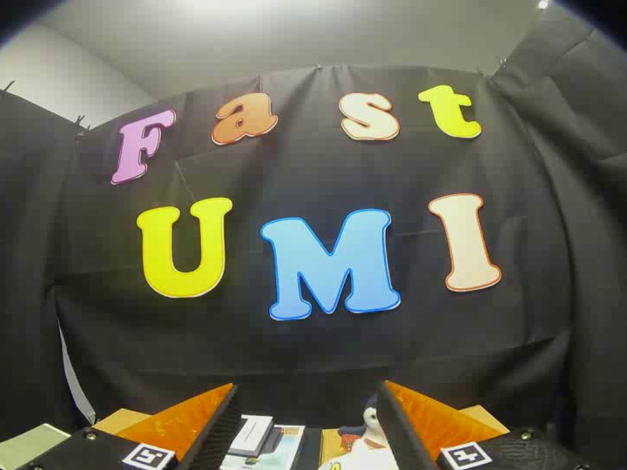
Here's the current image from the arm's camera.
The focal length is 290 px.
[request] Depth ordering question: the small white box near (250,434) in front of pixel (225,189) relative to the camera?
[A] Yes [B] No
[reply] [A] Yes
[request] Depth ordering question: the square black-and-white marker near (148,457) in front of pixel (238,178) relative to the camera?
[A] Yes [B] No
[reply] [A] Yes
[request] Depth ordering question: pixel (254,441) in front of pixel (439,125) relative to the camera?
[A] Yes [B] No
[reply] [A] Yes
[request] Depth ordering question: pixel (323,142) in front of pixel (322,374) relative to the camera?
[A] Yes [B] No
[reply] [B] No
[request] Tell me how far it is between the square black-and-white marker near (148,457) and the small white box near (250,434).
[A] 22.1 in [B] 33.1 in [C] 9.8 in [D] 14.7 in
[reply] [A] 22.1 in
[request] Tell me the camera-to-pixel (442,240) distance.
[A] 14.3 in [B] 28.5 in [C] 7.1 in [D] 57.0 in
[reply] [B] 28.5 in
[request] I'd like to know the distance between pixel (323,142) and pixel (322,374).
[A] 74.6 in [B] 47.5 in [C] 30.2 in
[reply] [C] 30.2 in
